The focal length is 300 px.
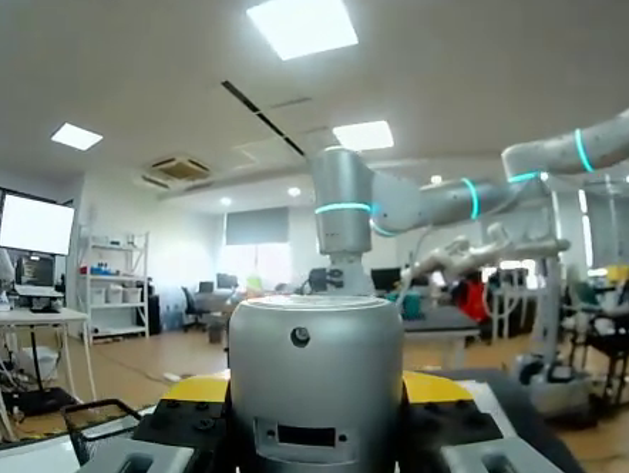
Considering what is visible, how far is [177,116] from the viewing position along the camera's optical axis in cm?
272.7

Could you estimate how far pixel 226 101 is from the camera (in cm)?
257.5

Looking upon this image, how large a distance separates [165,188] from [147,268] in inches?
57.70

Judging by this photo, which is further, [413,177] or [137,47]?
[413,177]

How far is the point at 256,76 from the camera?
2245 millimetres

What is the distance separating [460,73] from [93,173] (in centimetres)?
512.4

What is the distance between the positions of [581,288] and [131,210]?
6155 millimetres

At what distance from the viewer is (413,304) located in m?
1.840

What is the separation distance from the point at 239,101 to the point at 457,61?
1.971m

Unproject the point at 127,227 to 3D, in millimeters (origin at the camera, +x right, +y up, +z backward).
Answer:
(-3246, 178, -4513)

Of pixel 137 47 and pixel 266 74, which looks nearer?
pixel 137 47

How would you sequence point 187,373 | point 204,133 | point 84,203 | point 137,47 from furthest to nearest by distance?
point 84,203 → point 204,133 → point 187,373 → point 137,47

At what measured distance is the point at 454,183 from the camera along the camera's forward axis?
62.0 cm

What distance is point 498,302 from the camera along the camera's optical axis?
4125 millimetres

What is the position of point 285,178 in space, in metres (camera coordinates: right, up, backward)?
(-0.437, 0.861, -4.442)

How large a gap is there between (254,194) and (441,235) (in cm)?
335.6

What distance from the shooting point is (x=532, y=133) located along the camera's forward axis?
2764 mm

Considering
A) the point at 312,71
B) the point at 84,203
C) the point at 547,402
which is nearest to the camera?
the point at 547,402

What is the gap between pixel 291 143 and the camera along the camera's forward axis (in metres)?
3.532

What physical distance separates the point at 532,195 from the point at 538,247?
4.346 ft

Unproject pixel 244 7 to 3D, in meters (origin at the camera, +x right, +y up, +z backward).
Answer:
(-0.460, 1.464, -1.484)

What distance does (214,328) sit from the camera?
4489 mm

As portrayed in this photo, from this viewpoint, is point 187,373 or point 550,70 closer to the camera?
point 550,70
